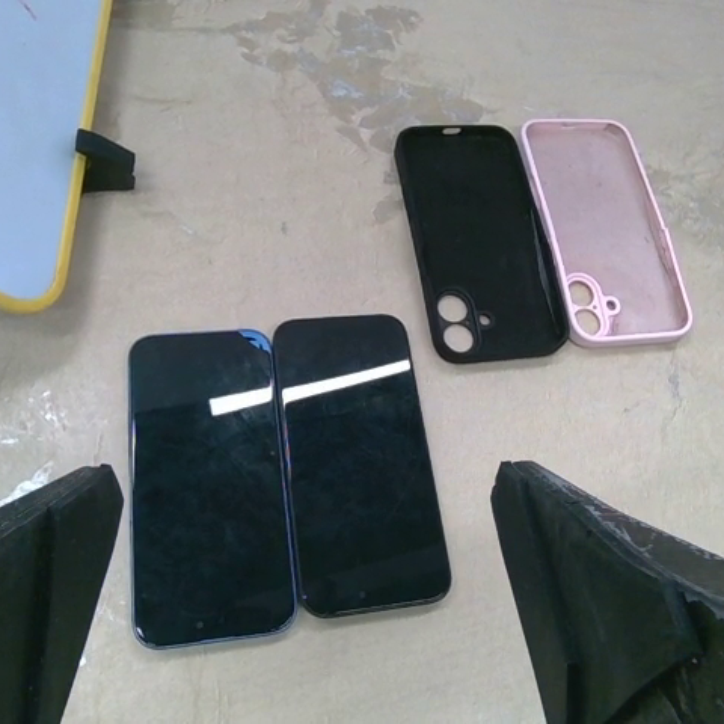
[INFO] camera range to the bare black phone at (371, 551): 30 centimeters
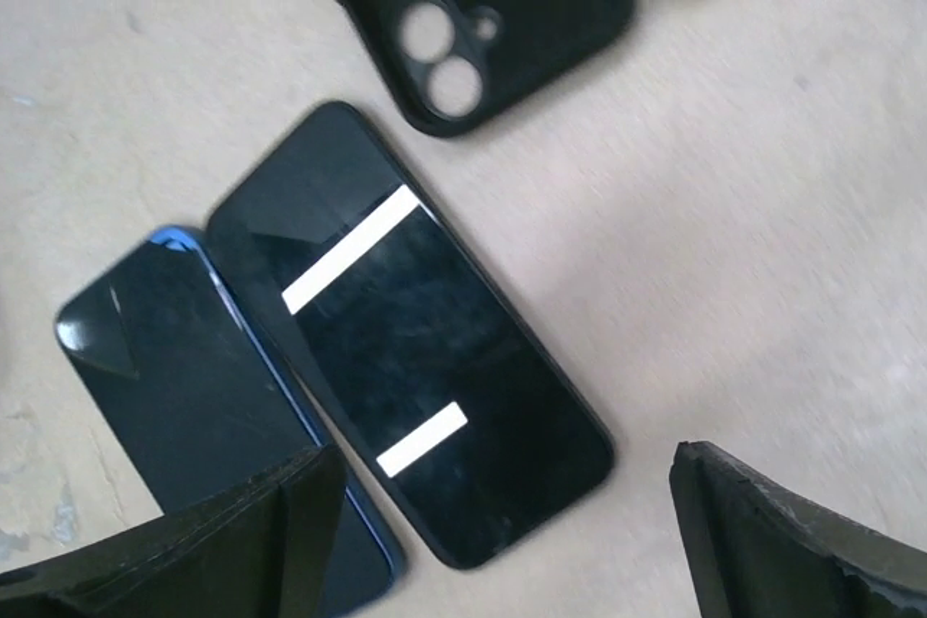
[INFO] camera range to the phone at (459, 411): 20 centimeters
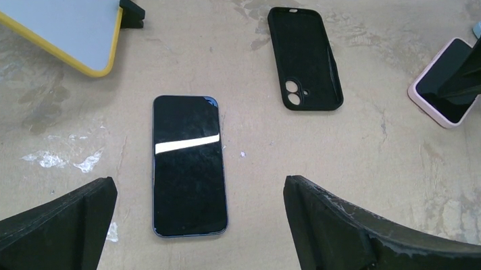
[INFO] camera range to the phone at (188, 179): 28 centimeters
